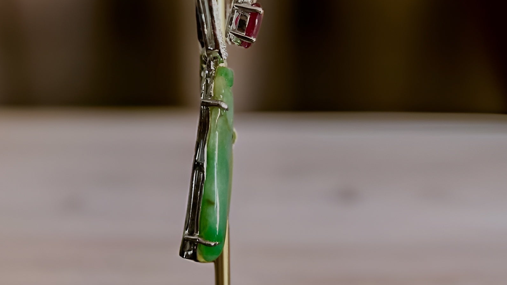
In real life, the jade pendant is about 2.4 centimeters long.
The 3D distance between the polished metal frame at pixel (x=212, y=49) and the brass stand rod at pixel (x=224, y=255) comes to 2.9 centimeters.
